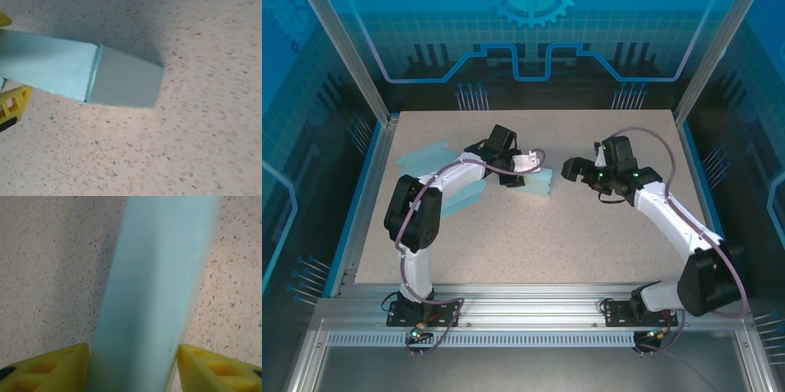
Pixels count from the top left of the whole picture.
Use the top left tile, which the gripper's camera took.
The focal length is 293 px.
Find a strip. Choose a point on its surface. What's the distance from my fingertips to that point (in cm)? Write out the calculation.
Where the fingertips would meet: pixel (118, 188), depth ≈ 9.3 cm
Strip: pixel (60, 73), depth ≈ 20.5 cm
Forward = object depth - fingertip depth = 20.5 - 9.3 = 11.2 cm
Right of the fingertips ≈ -3.8 cm
Down from the fingertips ≈ -3.9 cm
Distance = √(forward² + right² + down²) = √(11.2² + (-3.8)² + (-3.9)²) = 12.5 cm
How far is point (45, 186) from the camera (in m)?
0.35
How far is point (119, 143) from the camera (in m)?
0.30
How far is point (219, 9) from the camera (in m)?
0.25
